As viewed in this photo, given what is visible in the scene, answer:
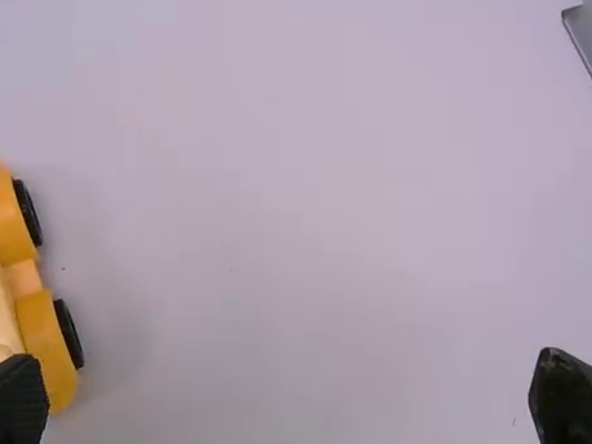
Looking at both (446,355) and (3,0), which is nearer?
(3,0)

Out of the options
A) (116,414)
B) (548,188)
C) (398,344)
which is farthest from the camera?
(548,188)

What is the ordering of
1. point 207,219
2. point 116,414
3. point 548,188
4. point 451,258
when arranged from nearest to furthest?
point 116,414, point 207,219, point 451,258, point 548,188

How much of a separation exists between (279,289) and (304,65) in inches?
4.60

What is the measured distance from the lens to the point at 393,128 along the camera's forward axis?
0.274 m

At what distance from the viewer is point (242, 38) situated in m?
0.252

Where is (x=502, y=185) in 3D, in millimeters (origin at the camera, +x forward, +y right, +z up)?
(292, 118, 21)

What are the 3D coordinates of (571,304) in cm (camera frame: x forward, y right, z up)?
(29.2, 15.6, -4.7)

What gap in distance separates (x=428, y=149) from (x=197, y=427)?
18.1 cm

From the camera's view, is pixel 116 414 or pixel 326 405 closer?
pixel 116 414

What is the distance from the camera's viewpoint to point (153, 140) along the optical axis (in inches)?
8.91

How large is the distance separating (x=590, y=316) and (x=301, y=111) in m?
0.202

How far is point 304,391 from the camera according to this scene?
22.8cm

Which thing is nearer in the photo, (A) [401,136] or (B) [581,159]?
(A) [401,136]

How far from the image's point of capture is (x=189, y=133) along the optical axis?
233mm

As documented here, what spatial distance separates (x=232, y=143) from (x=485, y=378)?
0.173 metres

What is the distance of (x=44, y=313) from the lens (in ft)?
0.564

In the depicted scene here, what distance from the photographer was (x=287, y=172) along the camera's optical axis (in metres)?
0.246

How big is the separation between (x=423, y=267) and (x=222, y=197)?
0.108 meters

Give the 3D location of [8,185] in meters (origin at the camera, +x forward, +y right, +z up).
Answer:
(0.175, -0.101, 0.013)

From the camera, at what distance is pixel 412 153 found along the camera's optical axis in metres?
0.275

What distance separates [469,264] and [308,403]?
113mm

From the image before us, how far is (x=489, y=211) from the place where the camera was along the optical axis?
285mm
